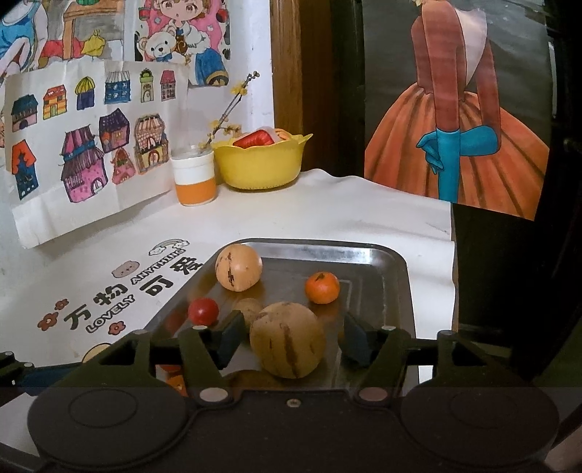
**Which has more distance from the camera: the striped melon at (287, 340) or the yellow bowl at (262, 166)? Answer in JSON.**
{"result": "yellow bowl"}

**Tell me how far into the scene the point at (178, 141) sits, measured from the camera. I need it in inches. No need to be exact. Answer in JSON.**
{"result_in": 18}

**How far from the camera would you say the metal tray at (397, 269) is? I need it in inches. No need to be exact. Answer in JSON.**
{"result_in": 10}

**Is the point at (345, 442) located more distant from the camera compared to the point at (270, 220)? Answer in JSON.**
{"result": false}

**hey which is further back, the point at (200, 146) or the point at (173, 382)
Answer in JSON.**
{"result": "point at (200, 146)"}

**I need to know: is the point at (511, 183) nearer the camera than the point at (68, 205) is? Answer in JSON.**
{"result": false}

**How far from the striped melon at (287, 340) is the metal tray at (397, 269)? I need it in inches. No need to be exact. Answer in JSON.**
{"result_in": 6}

